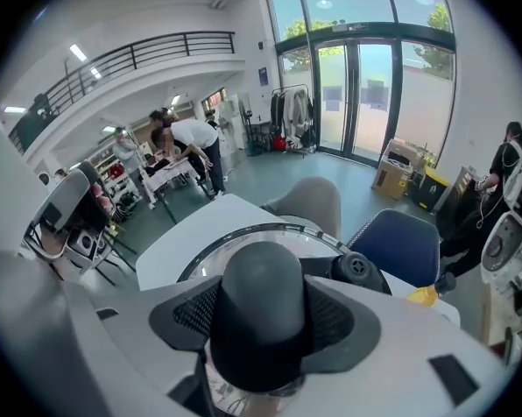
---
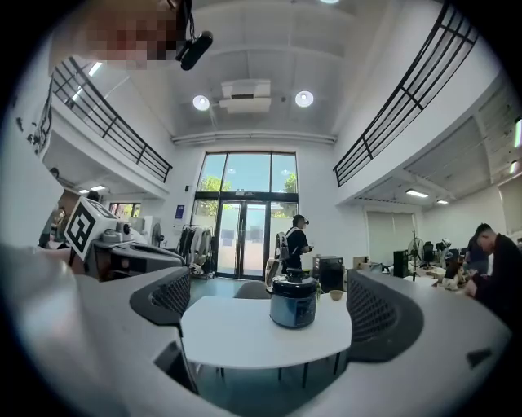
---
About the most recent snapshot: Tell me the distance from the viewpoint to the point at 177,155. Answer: Roughly 4.70 m from the viewpoint.
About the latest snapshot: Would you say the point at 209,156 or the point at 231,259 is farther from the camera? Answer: The point at 209,156 lies farther out.
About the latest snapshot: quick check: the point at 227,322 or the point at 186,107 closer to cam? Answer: The point at 227,322 is the nearer one.
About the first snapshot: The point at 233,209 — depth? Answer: That's 0.67 m.
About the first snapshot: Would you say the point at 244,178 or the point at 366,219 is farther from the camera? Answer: It would be the point at 244,178.
